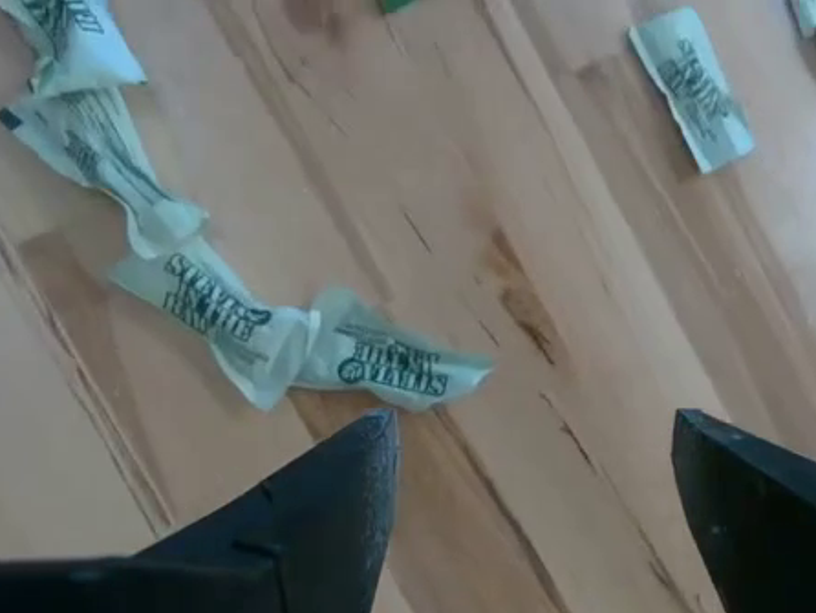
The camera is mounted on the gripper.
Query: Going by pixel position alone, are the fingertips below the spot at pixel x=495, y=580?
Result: No
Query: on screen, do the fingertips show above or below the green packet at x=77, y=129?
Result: Below
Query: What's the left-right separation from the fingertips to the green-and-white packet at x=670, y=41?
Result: Right by 5.9cm
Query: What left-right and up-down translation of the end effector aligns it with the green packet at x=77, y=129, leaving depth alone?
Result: Left by 12.4cm, up by 5.0cm
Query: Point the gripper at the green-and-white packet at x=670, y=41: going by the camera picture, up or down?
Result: Up
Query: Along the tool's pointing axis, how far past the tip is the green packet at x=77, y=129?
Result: 7.7cm
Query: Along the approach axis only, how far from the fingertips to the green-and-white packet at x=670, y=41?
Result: 15.4cm
